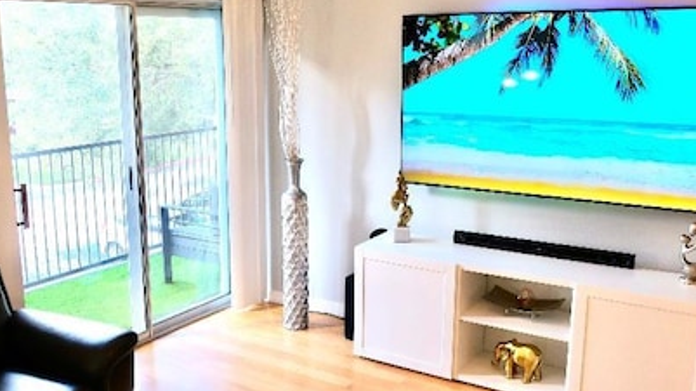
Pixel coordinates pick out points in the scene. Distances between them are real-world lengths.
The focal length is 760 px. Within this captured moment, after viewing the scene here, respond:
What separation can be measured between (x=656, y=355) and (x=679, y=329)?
5.8 inches

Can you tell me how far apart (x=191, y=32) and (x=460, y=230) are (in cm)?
187

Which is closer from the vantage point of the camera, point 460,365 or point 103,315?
point 460,365

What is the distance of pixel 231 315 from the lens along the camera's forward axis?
15.1ft

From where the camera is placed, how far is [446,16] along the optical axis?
3.80 meters

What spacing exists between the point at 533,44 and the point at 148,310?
243 cm

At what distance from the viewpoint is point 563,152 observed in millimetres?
3613

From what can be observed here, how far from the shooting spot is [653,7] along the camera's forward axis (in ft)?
11.1

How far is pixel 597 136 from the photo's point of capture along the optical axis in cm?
352

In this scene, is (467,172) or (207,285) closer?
(467,172)

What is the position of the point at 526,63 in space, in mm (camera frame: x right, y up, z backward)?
(832, 616, -3622)

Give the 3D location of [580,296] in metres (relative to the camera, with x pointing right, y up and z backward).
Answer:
(0.99, -0.43, -3.31)

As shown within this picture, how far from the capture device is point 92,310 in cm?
466

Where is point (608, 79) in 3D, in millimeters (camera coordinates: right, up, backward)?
(1146, 513, -3446)

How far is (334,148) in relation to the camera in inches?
174

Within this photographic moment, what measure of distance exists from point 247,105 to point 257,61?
0.27 meters

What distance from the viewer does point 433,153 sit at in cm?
398

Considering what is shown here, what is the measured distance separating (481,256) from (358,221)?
0.93 m

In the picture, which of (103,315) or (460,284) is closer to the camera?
(460,284)

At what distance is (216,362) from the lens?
153 inches

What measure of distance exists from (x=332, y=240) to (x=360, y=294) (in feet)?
2.30
